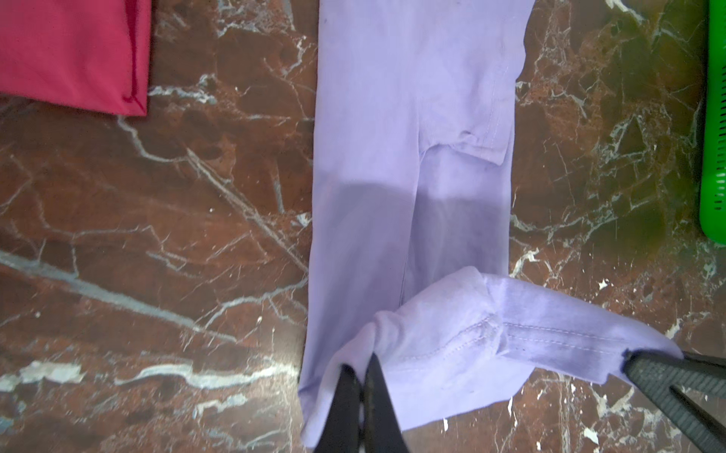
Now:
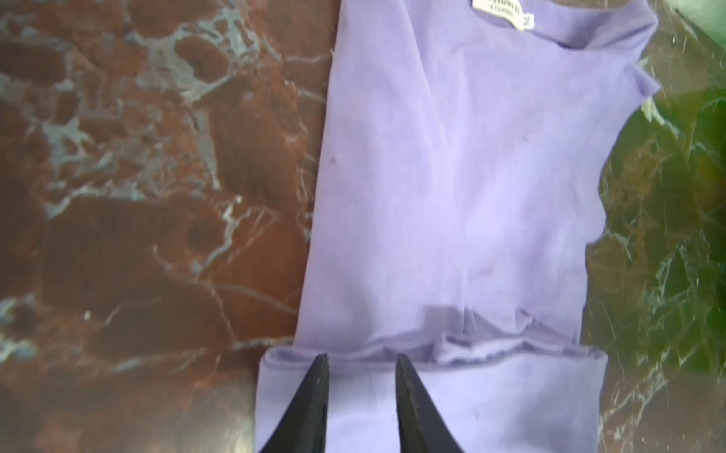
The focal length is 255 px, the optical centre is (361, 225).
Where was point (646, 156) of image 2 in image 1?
[606, 37]
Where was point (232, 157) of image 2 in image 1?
[300, 13]
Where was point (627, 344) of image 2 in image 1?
[578, 180]
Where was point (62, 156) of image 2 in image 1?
[222, 6]
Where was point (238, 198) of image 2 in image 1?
[304, 37]
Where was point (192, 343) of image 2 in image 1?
[283, 112]
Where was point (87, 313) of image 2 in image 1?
[236, 87]
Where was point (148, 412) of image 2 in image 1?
[264, 143]
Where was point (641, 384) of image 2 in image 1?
[590, 214]
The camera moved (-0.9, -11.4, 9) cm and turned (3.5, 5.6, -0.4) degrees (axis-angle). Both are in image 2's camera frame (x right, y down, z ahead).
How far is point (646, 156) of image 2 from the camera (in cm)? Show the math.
In image 1: (606, 37)
Lens distortion: small, but non-square pixels can throw off triangulation
Depth ≈ 21.8 cm
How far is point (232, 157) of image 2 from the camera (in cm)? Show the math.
In image 1: (300, 13)
Lens distortion: small, but non-square pixels can throw off triangulation
Depth ≈ 11.0 cm
